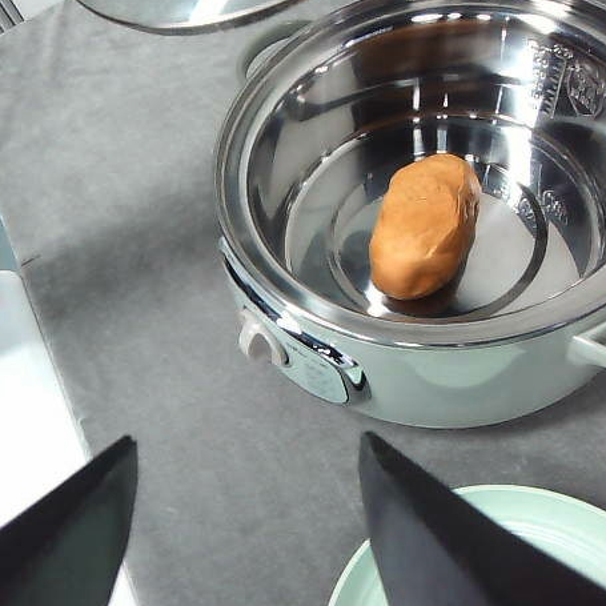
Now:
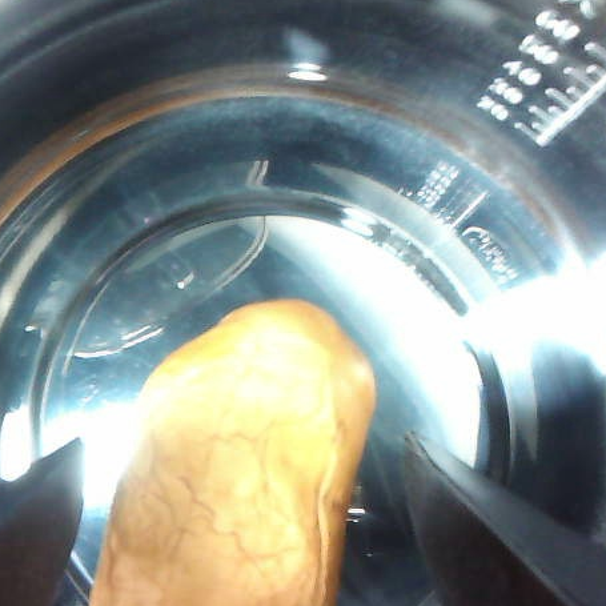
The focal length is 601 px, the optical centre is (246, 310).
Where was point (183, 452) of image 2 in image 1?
[412, 181]
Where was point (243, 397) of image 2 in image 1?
[432, 167]
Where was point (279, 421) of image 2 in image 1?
[444, 173]
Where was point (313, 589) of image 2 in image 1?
[455, 216]
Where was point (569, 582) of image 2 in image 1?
on the gripper
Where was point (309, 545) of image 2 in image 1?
[454, 203]
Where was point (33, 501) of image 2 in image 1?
on the gripper
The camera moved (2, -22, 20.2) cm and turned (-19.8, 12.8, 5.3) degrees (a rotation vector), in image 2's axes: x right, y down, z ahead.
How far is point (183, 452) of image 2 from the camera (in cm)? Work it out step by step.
Match in image 1: (412, 181)
Lens distortion: small
With the camera's turn undone = (412, 181) rotated by (19.8, -12.8, -5.3) degrees = (262, -66)
Shift in y = -66 - 452 = -518 px
Pixels from centre = -66 - 310 = -376 px
Depth = (focal length * move down - pixels from centre * move ahead) / shift = (601 * (-22) - (-376) * 20.2) / (-518) = (-13222 - (-7595.2)) / (-518) = -5626.8 / (-518) = 10.9 cm
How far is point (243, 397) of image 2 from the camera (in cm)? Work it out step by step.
Match in image 1: (432, 167)
Lens distortion: small
With the camera's turn undone = (432, 167) rotated by (19.8, -12.8, -5.3) degrees = (283, -84)
Shift in y = -84 - 397 = -481 px
Pixels from centre = -84 - 310 = -394 px
Depth = (focal length * move down - pixels from centre * move ahead) / shift = (601 * (-22) - (-394) * 20.2) / (-481) = (-13222 - (-7958.8)) / (-481) = -5263.2 / (-481) = 10.9 cm
